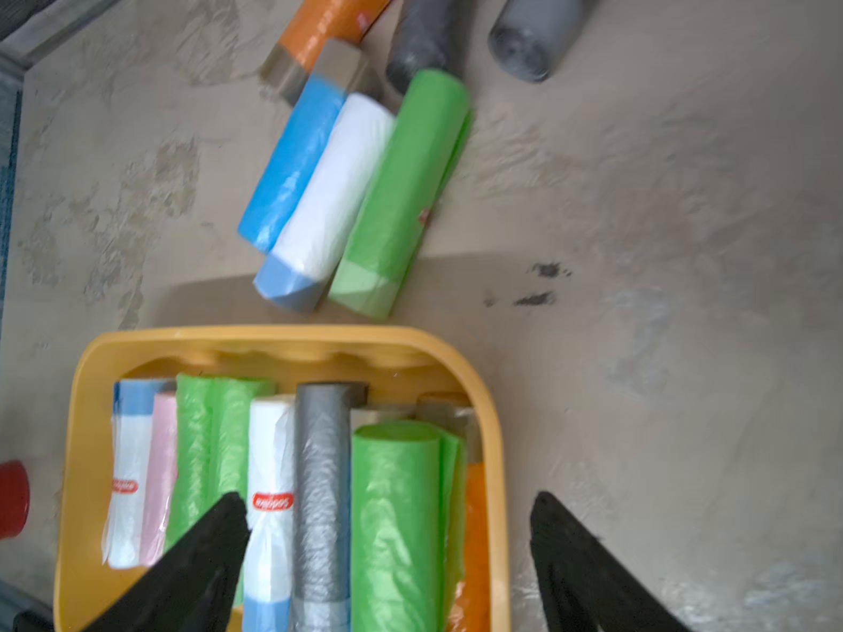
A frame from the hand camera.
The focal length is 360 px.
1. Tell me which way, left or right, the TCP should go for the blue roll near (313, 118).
left
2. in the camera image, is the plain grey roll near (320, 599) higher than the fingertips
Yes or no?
no
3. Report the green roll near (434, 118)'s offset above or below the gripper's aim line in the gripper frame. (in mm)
up 92
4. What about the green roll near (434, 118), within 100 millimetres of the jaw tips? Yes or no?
no
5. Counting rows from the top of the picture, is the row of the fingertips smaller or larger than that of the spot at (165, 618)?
smaller
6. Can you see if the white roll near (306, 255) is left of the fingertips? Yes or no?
yes
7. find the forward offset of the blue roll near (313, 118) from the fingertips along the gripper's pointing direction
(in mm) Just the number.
234
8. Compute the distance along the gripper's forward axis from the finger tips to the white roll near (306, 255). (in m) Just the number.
0.187
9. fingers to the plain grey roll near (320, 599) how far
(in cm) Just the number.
16.9
